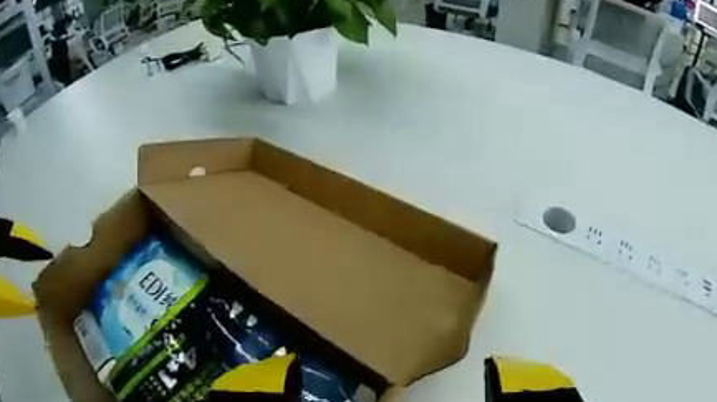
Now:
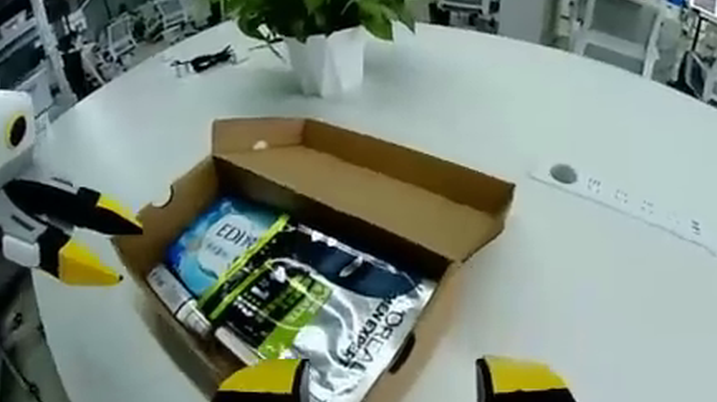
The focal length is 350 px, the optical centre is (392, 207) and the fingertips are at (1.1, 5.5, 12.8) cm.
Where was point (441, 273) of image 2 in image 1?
[380, 390]
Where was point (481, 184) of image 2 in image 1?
[457, 242]
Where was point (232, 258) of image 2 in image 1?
[150, 320]
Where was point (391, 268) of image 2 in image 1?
[320, 370]
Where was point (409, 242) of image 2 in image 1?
[340, 350]
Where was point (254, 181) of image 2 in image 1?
[174, 226]
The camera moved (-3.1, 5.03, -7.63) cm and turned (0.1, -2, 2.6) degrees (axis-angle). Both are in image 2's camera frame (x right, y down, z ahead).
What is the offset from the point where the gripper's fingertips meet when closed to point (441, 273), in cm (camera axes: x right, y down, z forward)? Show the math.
In image 1: (380, 390)
Lens distortion: too large to triangulate
Estimated depth ~ 24.7 cm
Right of the camera = (x - centre x) * depth / focal length = (441 - 392) * 24.7 / 350 = 3.5 cm
Down from the camera = (y - centre y) * depth / focal length = (273 - 207) * 24.7 / 350 = 4.7 cm
From the fingertips = (right, down, depth) - fingertips = (3.5, 4.7, 24.7) - (1.1, 5.5, 12.8) = (2.4, -0.8, 11.9) cm
Between the fingers? no
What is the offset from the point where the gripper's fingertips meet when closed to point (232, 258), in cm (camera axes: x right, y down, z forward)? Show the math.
In image 1: (150, 320)
Lens distortion: too large to triangulate
Estimated depth ~ 30.2 cm
Right of the camera ~ -15.1 cm
Down from the camera ~ 4.9 cm
From the fingertips = (right, down, depth) - fingertips = (-15.1, 4.9, 30.2) - (1.1, 5.5, 12.8) = (-16.2, -0.6, 17.4) cm
Between the fingers? no
